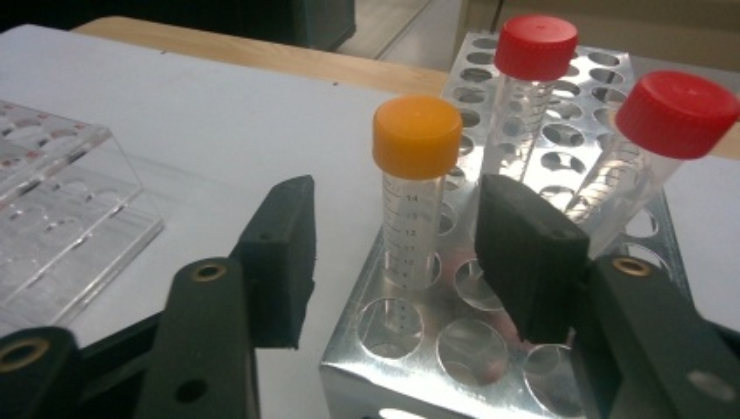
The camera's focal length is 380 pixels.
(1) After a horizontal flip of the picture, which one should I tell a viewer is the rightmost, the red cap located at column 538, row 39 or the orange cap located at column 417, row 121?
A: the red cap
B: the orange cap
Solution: B: the orange cap
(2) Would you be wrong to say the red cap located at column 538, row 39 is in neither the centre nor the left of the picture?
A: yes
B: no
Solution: B: no
